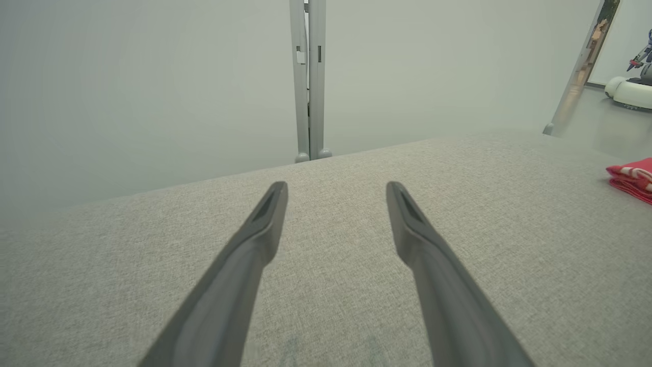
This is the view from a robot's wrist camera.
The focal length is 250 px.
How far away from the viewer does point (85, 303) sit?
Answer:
About 163 mm
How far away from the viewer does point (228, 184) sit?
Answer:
About 307 mm
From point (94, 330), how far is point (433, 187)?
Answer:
About 321 mm
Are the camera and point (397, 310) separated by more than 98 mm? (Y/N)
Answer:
Y
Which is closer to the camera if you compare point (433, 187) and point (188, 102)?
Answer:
Point (433, 187)
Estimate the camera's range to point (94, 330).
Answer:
About 147 mm
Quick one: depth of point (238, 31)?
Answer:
About 490 mm
